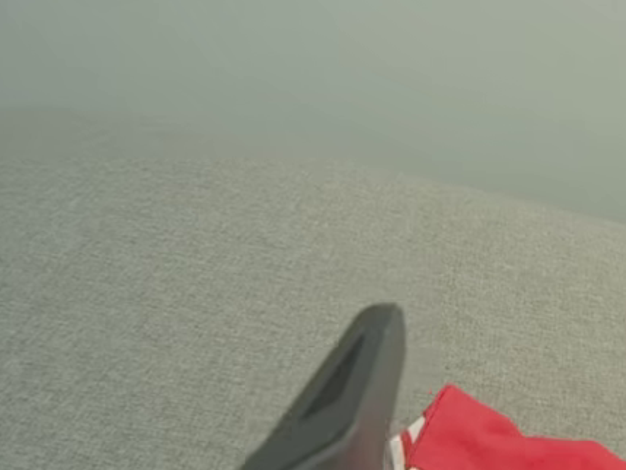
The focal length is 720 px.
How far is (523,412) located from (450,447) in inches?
2.30

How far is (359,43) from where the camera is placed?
2.534 ft

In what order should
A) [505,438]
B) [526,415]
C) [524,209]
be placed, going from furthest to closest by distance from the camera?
[524,209]
[526,415]
[505,438]

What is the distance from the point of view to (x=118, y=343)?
0.307 m

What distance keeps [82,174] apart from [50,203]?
3.8cm

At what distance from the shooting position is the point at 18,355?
0.300m

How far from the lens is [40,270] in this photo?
13.81 inches

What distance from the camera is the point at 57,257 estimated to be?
14.16 inches

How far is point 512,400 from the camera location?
11.19 inches

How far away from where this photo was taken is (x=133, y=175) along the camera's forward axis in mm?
441

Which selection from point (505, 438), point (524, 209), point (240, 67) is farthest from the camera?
point (240, 67)

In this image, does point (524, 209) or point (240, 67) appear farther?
point (240, 67)

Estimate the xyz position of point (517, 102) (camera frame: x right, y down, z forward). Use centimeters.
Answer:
(21.7, -14.5, 75.2)

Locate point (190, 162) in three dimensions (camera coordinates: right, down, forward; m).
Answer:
(-0.068, -0.042, 0.465)

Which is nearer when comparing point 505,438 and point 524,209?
point 505,438

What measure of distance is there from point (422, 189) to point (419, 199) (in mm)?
24

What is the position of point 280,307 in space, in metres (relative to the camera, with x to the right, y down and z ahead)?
(-0.013, 0.032, 0.333)

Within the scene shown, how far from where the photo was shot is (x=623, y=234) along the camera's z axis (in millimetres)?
441

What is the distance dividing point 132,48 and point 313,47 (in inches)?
7.59

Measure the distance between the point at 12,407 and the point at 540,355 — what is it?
0.673 feet

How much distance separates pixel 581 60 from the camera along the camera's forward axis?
0.713 m

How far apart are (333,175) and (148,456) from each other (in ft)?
0.820
